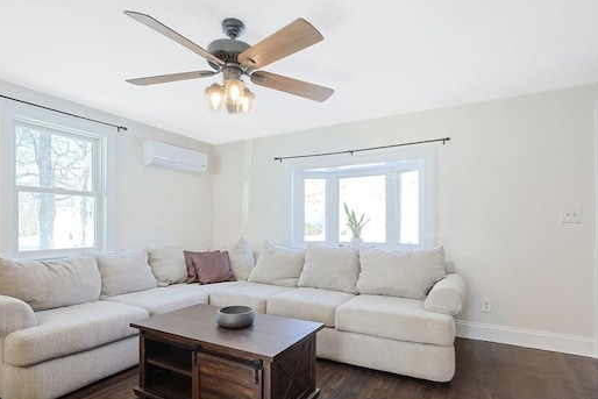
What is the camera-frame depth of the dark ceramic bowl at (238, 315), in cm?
204.7
